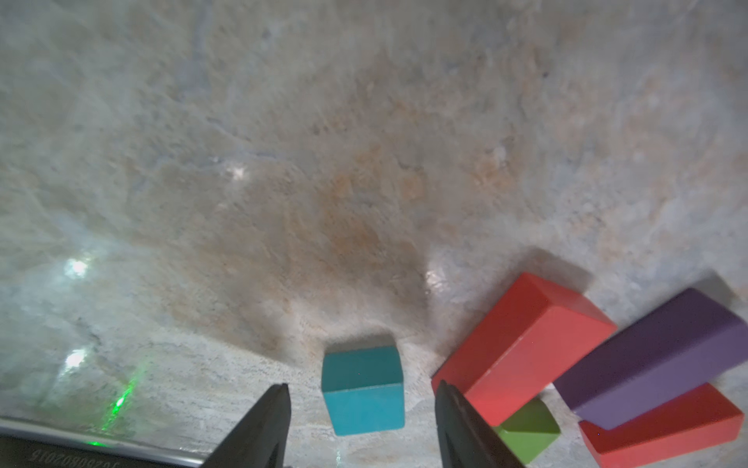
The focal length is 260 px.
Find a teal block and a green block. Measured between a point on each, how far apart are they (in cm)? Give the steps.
Teal block: at (362, 374), depth ≈ 9.1 cm
Green block: at (528, 431), depth ≈ 11.3 cm
Offset in the image plane ≈ 7.9 cm
Depth offset = 11.3 - 9.1 = 2.2 cm
Total distance = sqrt(offset in the image plane^2 + depth offset^2) = sqrt(7.9^2 + 2.2^2) = 8.2 cm
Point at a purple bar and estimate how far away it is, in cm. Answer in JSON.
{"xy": [663, 353], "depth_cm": 9.1}
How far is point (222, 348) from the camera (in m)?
0.10
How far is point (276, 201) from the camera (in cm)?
6.9
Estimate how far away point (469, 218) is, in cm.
7.4
